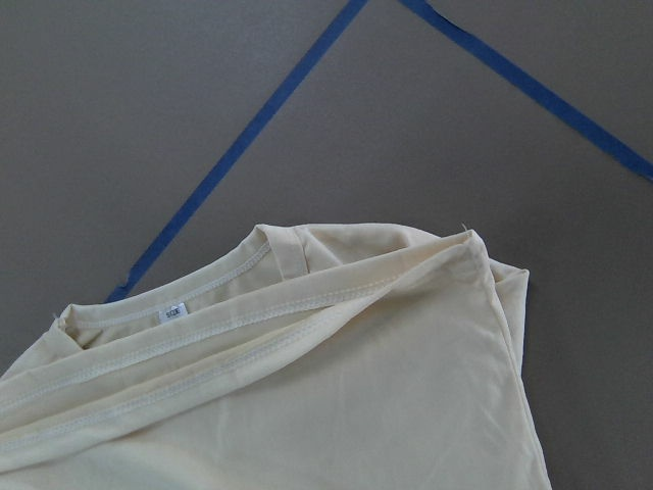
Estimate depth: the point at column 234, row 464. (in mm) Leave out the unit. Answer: 292
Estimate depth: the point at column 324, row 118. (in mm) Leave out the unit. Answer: 303
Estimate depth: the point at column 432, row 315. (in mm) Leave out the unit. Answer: 279
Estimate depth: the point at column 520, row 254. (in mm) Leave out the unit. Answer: 272
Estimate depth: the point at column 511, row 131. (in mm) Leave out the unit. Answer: 278
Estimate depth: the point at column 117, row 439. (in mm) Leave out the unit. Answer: 308
